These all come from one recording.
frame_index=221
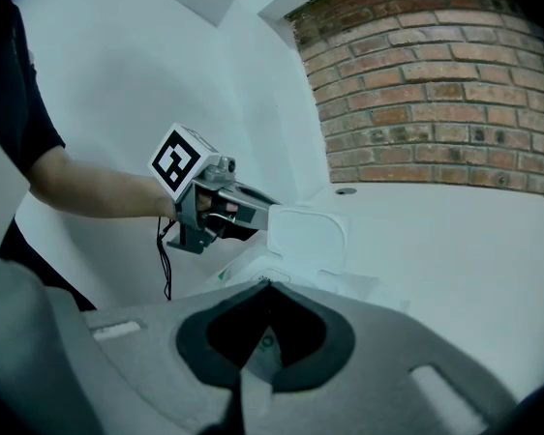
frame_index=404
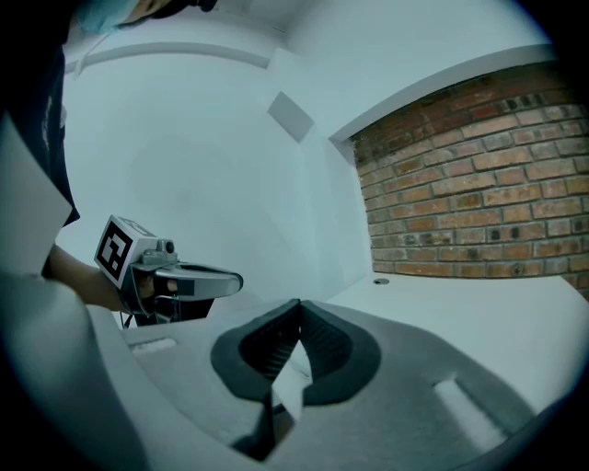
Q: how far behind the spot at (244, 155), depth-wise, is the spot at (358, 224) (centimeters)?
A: 8.7
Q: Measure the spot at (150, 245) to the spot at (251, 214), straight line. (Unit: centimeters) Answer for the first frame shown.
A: 32.8
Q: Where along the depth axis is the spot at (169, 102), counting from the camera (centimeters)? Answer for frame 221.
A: 27.8
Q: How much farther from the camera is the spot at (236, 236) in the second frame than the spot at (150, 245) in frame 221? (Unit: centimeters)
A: 19.2
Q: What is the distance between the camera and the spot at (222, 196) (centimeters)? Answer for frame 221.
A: 15.5
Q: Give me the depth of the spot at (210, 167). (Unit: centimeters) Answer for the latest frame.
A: 46.2
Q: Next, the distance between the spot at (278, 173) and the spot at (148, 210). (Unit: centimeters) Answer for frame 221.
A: 37.3
